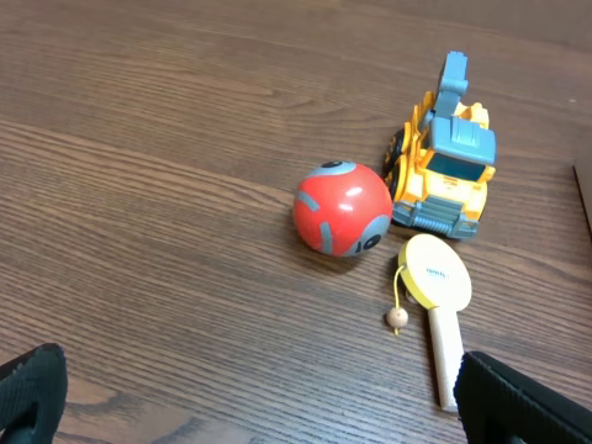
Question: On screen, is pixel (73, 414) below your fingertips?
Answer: yes

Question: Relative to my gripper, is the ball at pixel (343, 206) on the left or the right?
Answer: right

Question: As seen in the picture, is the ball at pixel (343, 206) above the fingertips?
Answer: yes

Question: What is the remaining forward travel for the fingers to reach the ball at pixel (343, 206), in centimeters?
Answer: 12.9 centimeters

